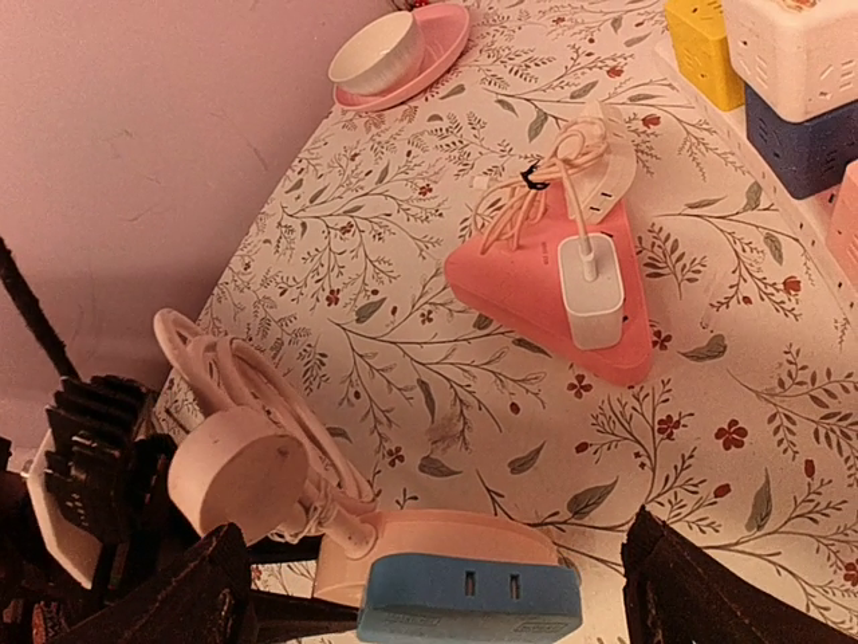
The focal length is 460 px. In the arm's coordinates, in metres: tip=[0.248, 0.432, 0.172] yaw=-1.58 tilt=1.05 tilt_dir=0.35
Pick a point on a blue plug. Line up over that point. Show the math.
Blue plug: pixel (424, 597)
Where the gripper would land: (487, 551)
Gap right in the image ~ -0.012 m
Gap up in the image ~ -0.012 m
Image right, in the arm's axes = (cos(yaw), sin(yaw)) = (cos(-1.58), sin(-1.58)) = (-0.009, -1.000)
Image up, in the arm's axes = (-sin(yaw), cos(yaw)) = (1.000, -0.009)
Move = gap right * image right + gap up * image up = -0.012 * (-0.009, -1.000) + (-0.012) * (1.000, -0.009) = (-0.012, 0.012) m
Target = tip + move = (0.248, 0.432) + (-0.012, 0.012) = (0.236, 0.444) m
Length of the move = sqrt((-0.012)**2 + 0.012**2) = 0.017 m
Lined up before moving (within 0.02 m)? 0.017 < 0.02, so yes
